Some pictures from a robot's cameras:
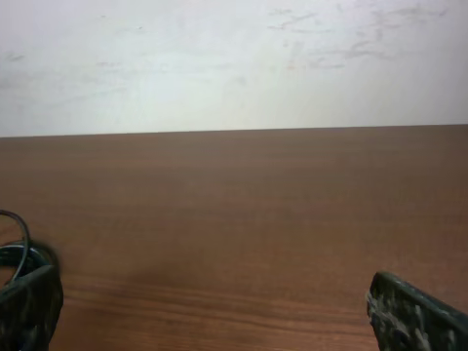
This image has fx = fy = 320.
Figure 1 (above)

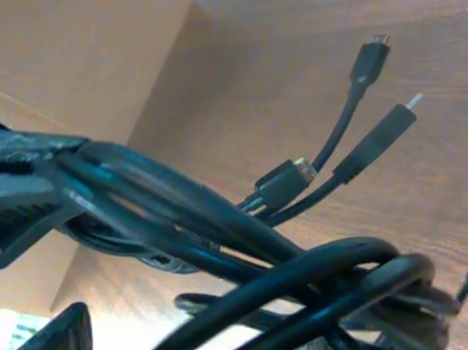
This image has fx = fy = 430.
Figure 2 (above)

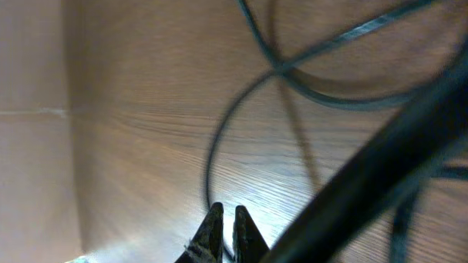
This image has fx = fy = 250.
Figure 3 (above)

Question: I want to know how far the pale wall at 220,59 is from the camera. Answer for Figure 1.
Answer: About 0.567 meters.

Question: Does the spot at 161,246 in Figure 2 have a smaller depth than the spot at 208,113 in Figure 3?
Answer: Yes.

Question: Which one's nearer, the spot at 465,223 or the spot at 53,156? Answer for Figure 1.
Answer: The spot at 465,223.

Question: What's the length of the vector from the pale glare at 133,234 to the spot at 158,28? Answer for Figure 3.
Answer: About 0.305 meters.

